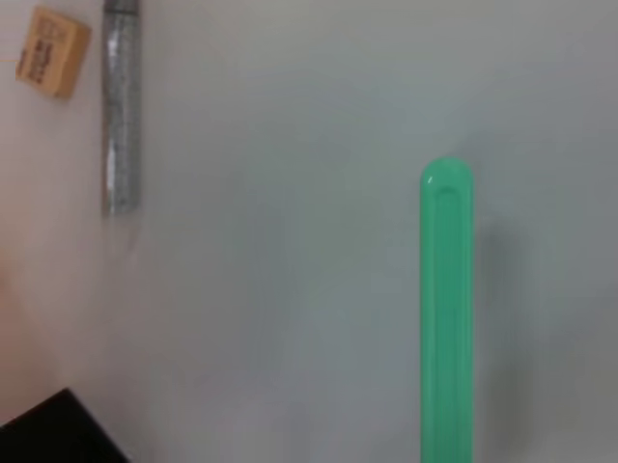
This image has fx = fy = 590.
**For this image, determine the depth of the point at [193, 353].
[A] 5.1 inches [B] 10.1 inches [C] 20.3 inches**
B

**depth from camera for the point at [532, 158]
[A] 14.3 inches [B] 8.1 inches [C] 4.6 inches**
B

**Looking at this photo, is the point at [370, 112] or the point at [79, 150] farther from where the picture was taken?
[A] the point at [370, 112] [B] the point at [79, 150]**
B

